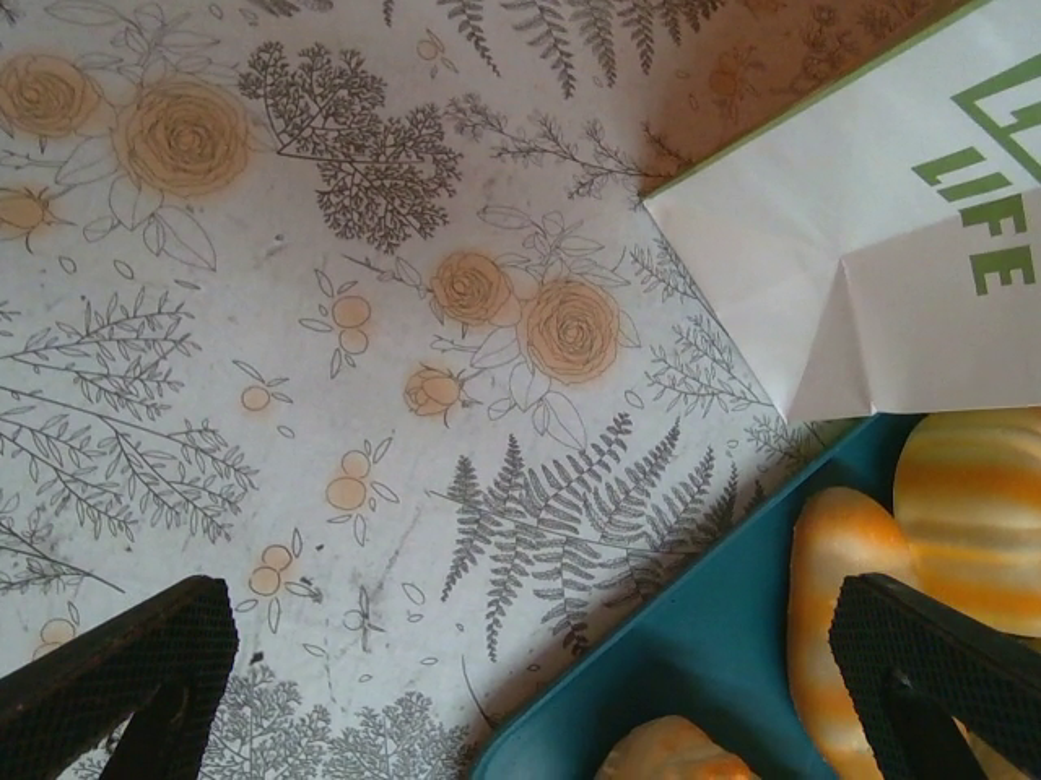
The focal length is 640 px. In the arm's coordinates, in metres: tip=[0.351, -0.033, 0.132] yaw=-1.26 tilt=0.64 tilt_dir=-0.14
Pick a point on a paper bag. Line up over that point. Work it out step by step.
Paper bag: pixel (858, 242)
Where the gripper would land: (415, 524)
Gap right in the image ≈ 0.131 m
Gap up in the image ≈ 0.090 m
Image right, in the arm's axes = (cos(yaw), sin(yaw)) = (cos(-1.26), sin(-1.26)) = (0.306, -0.952)
Image up, in the arm's axes = (-sin(yaw), cos(yaw)) = (0.952, 0.306)
Move = gap right * image right + gap up * image up = 0.131 * (0.306, -0.952) + 0.090 * (0.952, 0.306) = (0.126, -0.097) m
New position = tip + move = (0.351, -0.033) + (0.126, -0.097) = (0.477, -0.130) m
Distance to move = sqrt(0.126^2 + (-0.097)^2) = 0.159 m
Lined up before moving (within 0.02 m)? 0.159 >= 0.02, so no
